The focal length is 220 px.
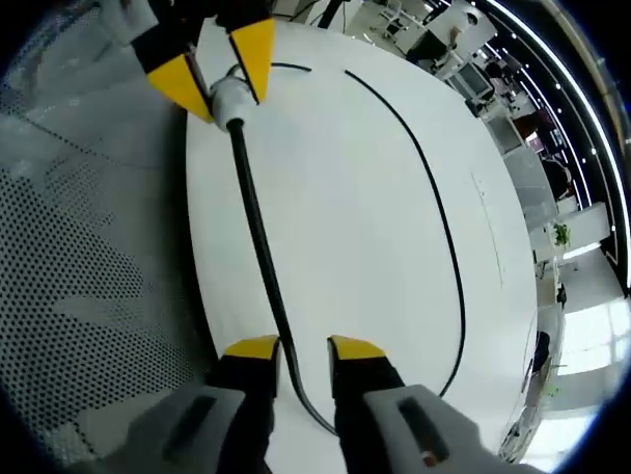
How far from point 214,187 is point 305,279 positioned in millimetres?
115

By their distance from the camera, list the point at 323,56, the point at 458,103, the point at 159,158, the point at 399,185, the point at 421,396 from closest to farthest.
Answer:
the point at 421,396 → the point at 159,158 → the point at 399,185 → the point at 323,56 → the point at 458,103

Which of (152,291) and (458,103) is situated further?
(458,103)

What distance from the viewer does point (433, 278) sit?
0.254 meters

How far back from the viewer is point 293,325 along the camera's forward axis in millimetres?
172

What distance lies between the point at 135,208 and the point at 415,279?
0.305 m

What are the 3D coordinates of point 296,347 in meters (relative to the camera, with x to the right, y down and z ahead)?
(-0.016, 0.093, 0.168)

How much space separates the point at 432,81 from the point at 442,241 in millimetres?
653

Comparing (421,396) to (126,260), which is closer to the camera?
(421,396)

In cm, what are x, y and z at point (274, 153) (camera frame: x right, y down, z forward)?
(-4.2, -8.6, 21.1)

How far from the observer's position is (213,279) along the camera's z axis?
0.158m

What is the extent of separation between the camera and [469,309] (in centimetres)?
27.7

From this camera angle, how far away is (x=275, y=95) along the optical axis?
0.236 metres

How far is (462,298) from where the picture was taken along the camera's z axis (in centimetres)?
27.3

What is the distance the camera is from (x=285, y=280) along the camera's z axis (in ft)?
0.594

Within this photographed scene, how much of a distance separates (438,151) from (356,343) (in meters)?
0.406

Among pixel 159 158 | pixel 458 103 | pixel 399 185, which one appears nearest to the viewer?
pixel 159 158

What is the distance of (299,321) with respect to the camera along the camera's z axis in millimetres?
175

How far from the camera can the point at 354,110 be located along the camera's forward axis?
0.284 m

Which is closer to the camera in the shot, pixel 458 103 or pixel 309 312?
pixel 309 312

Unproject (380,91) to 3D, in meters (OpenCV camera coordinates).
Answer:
(0.125, -0.277, 0.338)

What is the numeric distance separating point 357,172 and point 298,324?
0.179 m

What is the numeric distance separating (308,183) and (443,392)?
34.1 cm
